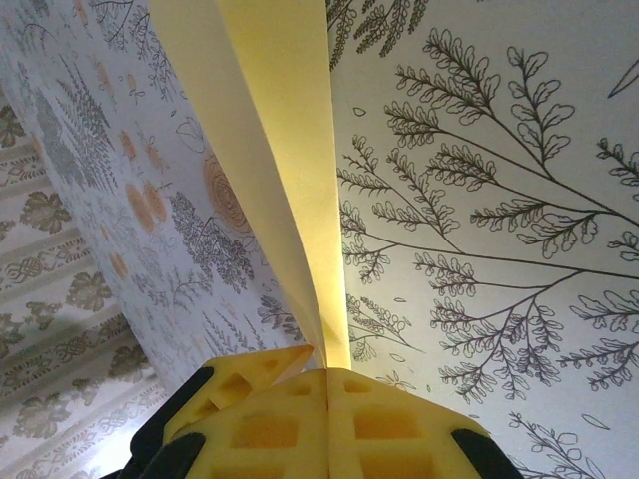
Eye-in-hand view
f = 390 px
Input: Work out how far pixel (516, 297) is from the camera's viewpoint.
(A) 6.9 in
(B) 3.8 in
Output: B
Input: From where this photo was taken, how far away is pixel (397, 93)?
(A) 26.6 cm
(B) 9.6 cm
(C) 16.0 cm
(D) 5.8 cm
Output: B
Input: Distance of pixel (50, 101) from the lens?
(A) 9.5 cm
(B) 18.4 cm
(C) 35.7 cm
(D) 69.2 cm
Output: C
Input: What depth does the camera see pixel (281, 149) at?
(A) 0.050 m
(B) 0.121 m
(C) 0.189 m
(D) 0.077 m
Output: B
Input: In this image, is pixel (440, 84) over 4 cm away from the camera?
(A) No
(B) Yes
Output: B
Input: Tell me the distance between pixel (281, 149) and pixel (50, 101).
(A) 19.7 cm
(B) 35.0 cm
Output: B
